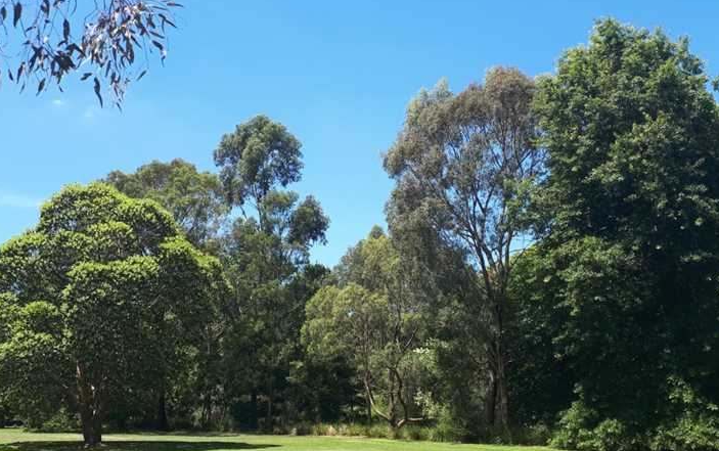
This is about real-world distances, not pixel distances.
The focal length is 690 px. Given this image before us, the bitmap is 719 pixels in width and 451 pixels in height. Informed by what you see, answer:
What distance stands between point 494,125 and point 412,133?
4.27m

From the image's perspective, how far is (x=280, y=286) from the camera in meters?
50.5

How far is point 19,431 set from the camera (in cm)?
4810

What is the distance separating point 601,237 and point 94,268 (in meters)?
20.8

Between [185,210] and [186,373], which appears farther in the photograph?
[185,210]

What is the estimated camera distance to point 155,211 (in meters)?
31.3

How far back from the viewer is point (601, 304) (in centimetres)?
2744

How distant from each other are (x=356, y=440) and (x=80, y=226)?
697 inches

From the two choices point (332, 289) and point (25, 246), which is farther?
point (332, 289)

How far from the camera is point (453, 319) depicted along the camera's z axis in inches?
1370

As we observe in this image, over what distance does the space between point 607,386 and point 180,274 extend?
18768 millimetres

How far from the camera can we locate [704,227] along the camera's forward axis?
2727 cm

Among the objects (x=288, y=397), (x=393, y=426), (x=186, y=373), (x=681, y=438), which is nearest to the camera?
(x=681, y=438)

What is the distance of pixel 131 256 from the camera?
29.3 m

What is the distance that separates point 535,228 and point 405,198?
7.17 m

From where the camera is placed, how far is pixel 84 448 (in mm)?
27582

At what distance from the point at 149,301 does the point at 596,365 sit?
63.6ft

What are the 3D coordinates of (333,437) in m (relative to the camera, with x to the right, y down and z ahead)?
(-1.54, 12.71, 41.31)

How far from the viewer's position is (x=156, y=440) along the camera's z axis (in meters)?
34.6

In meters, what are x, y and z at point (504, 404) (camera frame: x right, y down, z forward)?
(7.33, 9.04, 34.79)

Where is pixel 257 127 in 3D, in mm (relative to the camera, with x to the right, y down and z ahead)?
(-8932, -8570, 59866)

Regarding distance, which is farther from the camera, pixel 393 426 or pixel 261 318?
pixel 261 318

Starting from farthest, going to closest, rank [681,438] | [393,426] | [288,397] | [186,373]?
[288,397]
[393,426]
[186,373]
[681,438]
